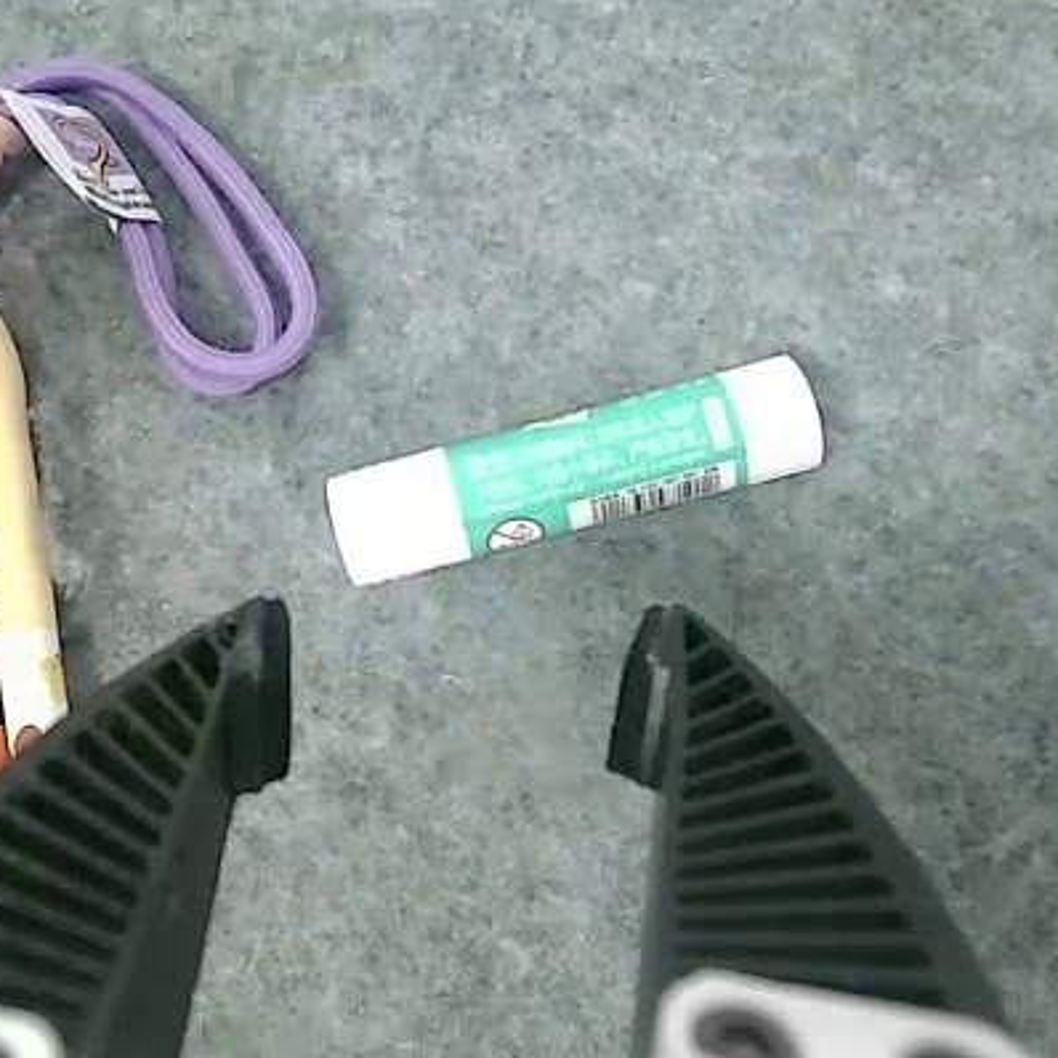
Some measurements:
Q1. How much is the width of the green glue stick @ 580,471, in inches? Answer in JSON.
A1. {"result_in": 0.7}

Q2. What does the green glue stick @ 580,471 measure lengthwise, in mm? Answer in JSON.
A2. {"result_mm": 84}

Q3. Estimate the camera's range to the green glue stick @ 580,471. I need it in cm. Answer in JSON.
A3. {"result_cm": 20.0}

